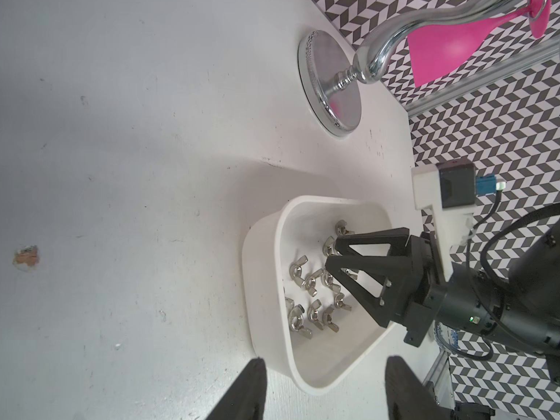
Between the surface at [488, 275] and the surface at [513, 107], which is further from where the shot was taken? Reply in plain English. The surface at [513, 107] is further.
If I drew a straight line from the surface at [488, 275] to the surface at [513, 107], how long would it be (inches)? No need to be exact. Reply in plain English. I'd say 26 inches.
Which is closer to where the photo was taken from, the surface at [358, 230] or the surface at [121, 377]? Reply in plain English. The surface at [121, 377] is closest.
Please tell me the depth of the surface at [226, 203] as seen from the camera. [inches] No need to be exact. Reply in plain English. Depth: 10 inches.
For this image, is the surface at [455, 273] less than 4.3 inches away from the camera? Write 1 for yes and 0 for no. 0
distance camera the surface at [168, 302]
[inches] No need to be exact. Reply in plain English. The camera is 8 inches from the surface at [168, 302].
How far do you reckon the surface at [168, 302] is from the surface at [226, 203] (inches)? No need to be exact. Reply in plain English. About 4 inches.
